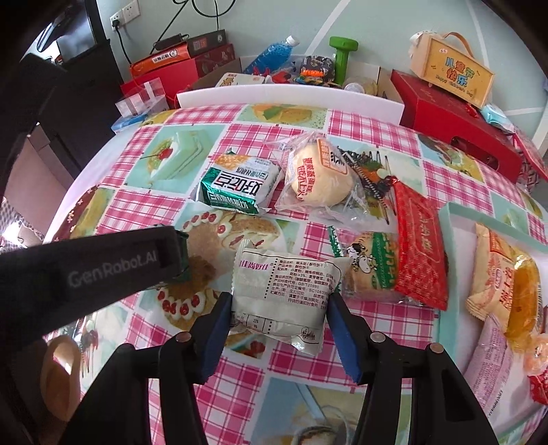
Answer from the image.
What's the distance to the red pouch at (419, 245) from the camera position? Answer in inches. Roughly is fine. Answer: ~5 in
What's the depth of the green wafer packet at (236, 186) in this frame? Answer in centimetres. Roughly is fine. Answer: ~17 cm
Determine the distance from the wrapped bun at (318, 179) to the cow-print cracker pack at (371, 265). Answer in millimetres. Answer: ~70 mm
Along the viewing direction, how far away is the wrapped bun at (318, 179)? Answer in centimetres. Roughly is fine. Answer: ~14 cm
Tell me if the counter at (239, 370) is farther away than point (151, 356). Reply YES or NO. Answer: YES
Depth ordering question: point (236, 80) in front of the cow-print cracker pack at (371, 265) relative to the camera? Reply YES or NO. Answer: NO
